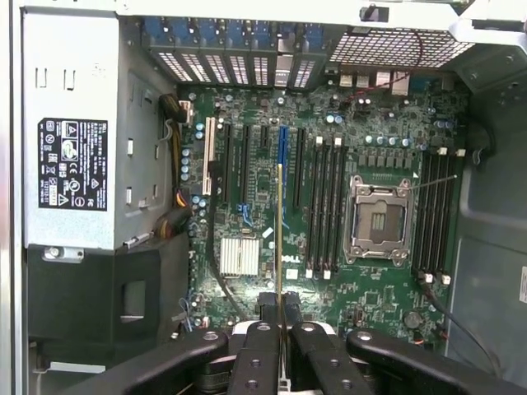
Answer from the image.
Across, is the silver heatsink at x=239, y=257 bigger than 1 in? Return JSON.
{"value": true}

